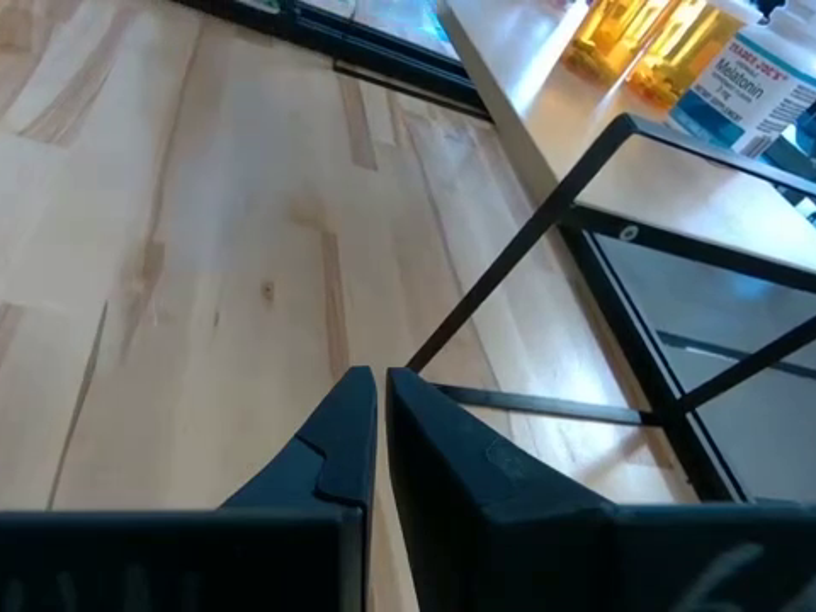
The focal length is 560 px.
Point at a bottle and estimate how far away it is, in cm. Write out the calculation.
Pixel: (770, 73)
Endpoints: (731, 42), (801, 112)
Size in pixels = sqrt((801 - 731)^2 + (112 - 42)^2) = 99 px
Physical size ≈ 5.2 cm
Depth = focal length * physical size / size in pixels = 560 * 5.2 / 99 = 29.4 cm
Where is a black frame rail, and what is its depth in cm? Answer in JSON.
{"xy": [563, 213], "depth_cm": 20.9}
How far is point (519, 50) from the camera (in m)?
0.32
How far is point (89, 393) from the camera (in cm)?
24.4
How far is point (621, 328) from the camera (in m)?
0.42
